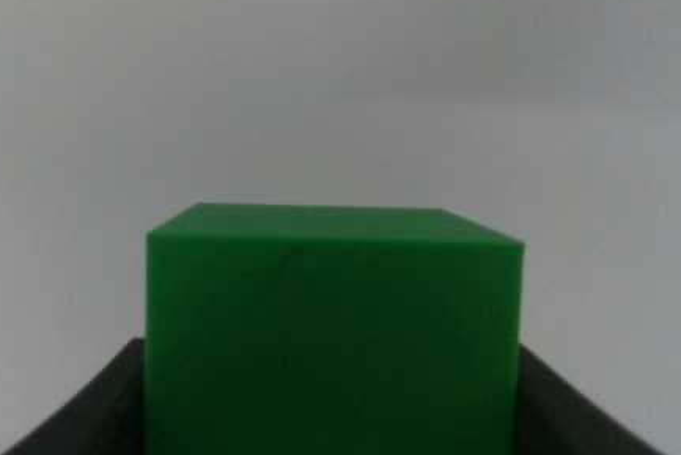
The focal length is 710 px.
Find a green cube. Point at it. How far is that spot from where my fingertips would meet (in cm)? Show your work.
Where the fingertips would meet: at (318, 399), depth ≈ 11.9 cm
Green cube: at (332, 314), depth ≈ 10.5 cm
Forward = object depth - fingertip depth = 10.5 - 11.9 = -1.4 cm
Right of the fingertips ≈ 0.1 cm
Down from the fingertips ≈ -1.6 cm
Straight-line distance = √(forward² + right² + down²) = √((-1.4)² + 0.1² + (-1.6)²) = 2.1 cm
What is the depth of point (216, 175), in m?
0.23
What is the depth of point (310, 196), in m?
0.24
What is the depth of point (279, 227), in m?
0.12
